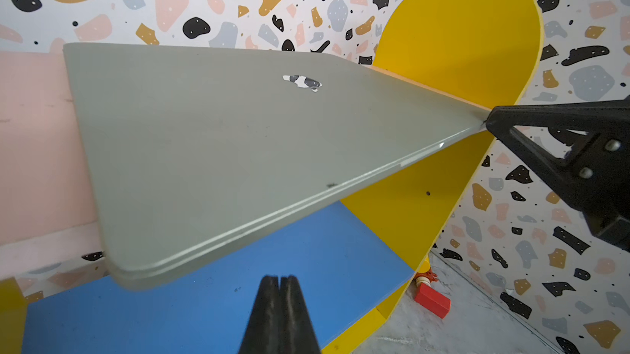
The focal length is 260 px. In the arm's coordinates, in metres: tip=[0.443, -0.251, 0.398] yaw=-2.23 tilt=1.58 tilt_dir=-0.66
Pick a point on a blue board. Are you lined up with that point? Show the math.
Blue board: at (184, 321)
Going straight down, the gripper lands at: (282, 289)
Gap right in the image ≈ -0.081 m
Gap up in the image ≈ 0.119 m (measured in the arm's xy plane; from this camera angle, the point appears below the landing spot)
Image right, in the arm's axes = (cos(yaw), sin(yaw)) = (cos(-2.23), sin(-2.23)) = (-0.612, -0.790)
Image up, in the arm's axes = (-sin(yaw), cos(yaw)) = (0.790, -0.612)
Move = gap right × image right + gap up × image up = -0.081 × (-0.612, -0.790) + 0.119 × (0.790, -0.612) = (0.144, -0.009) m
New position = tip + move = (0.443, -0.251) + (0.144, -0.009) = (0.587, -0.260) m
Length of the move = √(0.144² + (-0.009)²) = 0.144 m
Lined up (within 0.02 m)? 0.144 ≥ 0.02, so no
